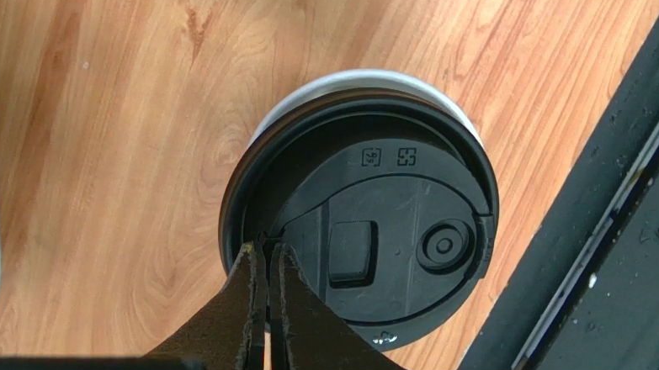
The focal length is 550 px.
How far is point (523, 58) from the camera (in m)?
0.265
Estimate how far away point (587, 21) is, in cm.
25.8
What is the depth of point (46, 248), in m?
0.310
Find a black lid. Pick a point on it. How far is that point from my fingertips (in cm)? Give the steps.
Where the fingertips would meet: at (270, 259), depth ≈ 14.9 cm
Black lid: at (364, 185), depth ≈ 15.0 cm
Forward = object depth − fingertip depth = 15.0 − 14.9 = 0.1 cm
Right of the fingertips ≈ 2.6 cm
Down from the fingertips ≈ -2.0 cm
Total distance = √(forward² + right² + down²) = √(0.1² + 2.6² + (-2.0)²) = 3.3 cm
